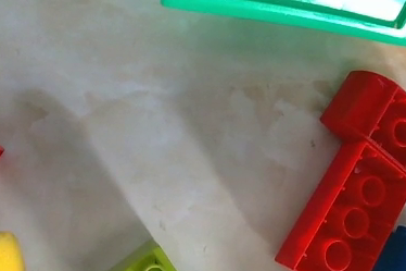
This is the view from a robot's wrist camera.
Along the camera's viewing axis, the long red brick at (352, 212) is 18.5 cm out.
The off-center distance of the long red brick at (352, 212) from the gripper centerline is 5.1 cm to the right.
